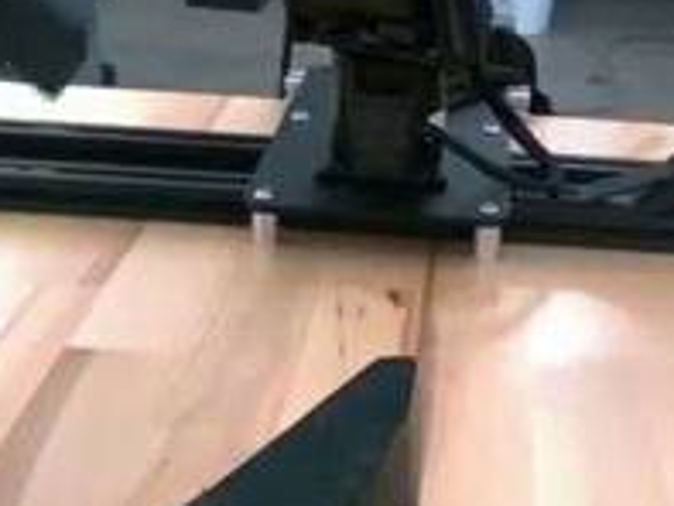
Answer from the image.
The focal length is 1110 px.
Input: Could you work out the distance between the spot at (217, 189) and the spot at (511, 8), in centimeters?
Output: 330.4 centimeters
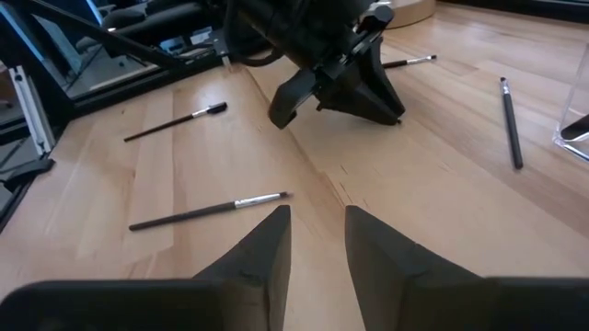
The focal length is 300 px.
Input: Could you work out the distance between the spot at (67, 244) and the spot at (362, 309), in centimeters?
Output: 30.9 centimeters
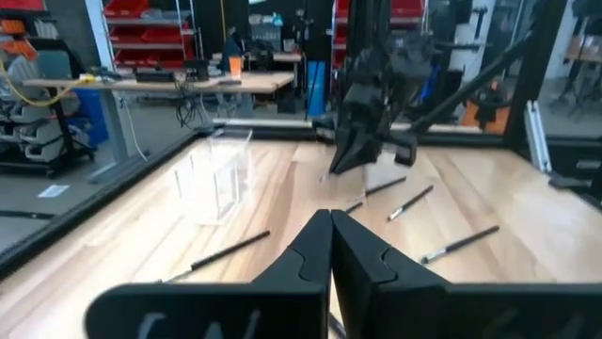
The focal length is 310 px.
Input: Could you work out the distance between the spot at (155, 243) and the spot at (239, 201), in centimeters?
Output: 13.1 centimeters
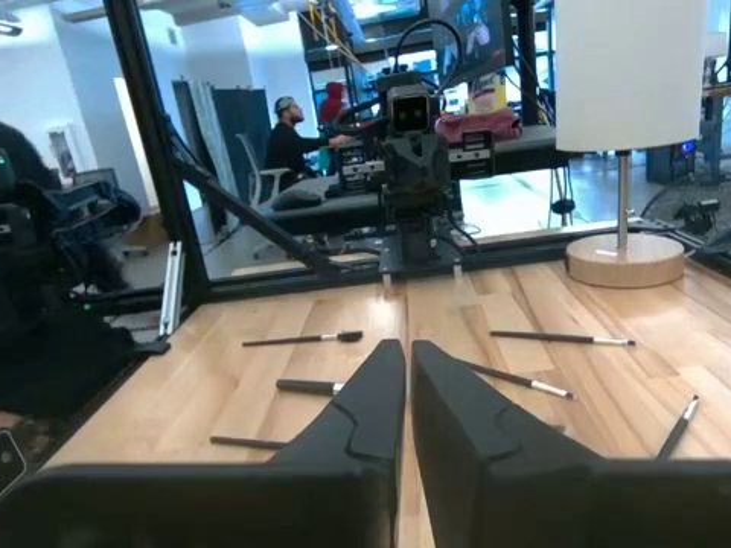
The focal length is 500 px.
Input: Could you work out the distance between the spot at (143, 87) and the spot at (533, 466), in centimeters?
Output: 77.4 centimeters
